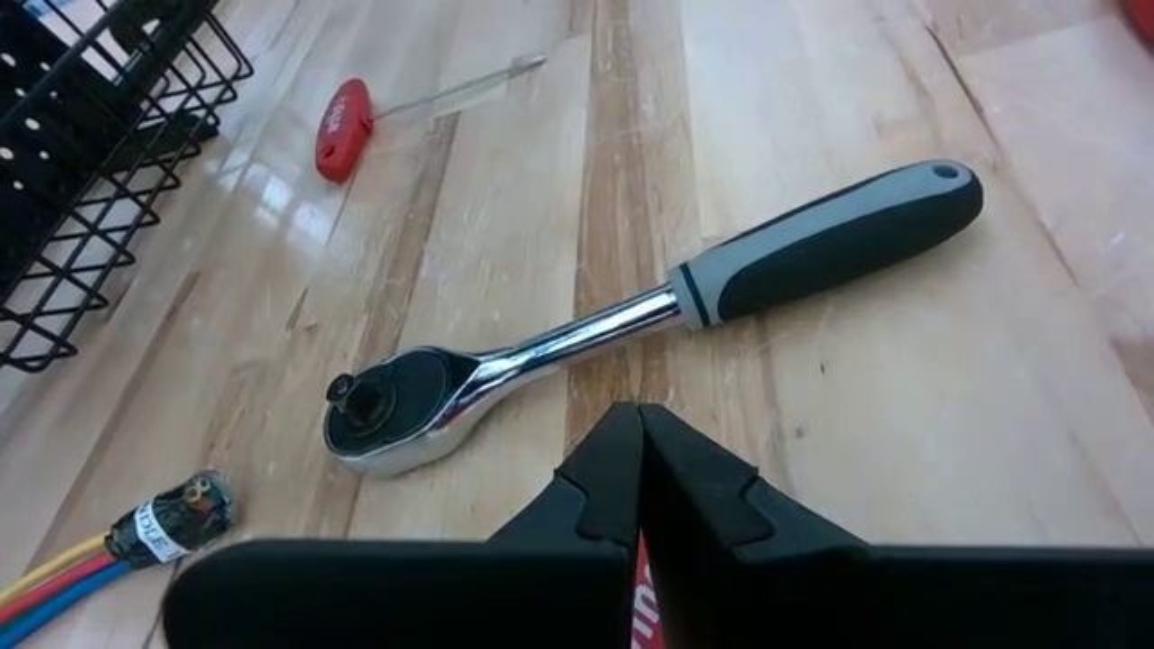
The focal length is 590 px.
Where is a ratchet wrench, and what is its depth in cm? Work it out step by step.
Position in the image: (651, 325)
Opposite edges: (324, 442), (981, 196)
Size in the image = √((981 - 324)² + (442 - 196)²) = 702 px
Real size ≈ 19.3 cm
Distance from the camera = focal length · real size / size in the image = 590 · 19.3 / 702 = 16.2 cm
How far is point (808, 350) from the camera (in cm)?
15.8
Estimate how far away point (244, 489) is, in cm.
20.4
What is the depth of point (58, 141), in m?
0.349
